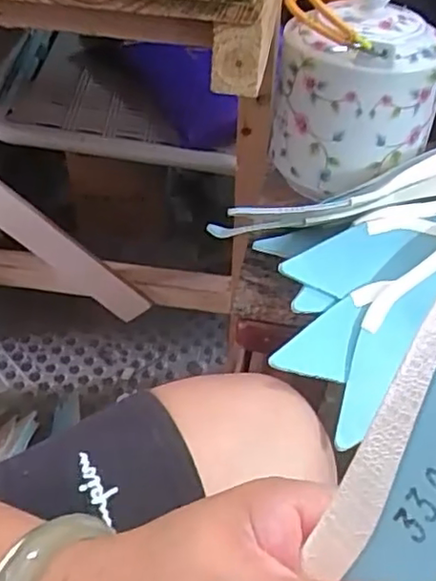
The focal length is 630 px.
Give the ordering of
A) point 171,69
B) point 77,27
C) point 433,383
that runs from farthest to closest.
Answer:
point 171,69
point 77,27
point 433,383

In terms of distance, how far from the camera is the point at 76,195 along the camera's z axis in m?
1.290

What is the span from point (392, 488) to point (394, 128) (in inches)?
17.24

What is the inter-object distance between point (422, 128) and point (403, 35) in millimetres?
85

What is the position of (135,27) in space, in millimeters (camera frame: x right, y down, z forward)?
(-65, -208, 488)

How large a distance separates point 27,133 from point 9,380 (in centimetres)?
40.0

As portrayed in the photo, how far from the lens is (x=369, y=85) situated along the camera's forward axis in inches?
20.52

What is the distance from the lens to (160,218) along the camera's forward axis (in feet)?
4.406

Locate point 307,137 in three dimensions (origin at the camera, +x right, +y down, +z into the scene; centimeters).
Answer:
(8.2, -14.0, 57.0)

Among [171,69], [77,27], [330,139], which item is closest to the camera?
[77,27]

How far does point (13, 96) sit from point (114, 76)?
214 millimetres

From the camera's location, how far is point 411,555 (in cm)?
16.8

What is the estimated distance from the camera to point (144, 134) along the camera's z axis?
1077mm

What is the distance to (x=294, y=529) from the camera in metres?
0.184

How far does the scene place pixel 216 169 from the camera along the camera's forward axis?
104.5cm

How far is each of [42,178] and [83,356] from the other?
1.454 feet

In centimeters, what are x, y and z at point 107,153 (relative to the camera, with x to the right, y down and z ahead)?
(-18.5, -23.0, 104.9)

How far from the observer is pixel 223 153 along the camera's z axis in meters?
1.058

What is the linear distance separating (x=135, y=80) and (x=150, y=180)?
19.9 centimetres

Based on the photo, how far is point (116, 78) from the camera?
4.089ft

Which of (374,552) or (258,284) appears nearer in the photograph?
(374,552)

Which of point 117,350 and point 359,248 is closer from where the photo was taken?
point 359,248

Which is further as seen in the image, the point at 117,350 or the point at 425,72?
the point at 117,350
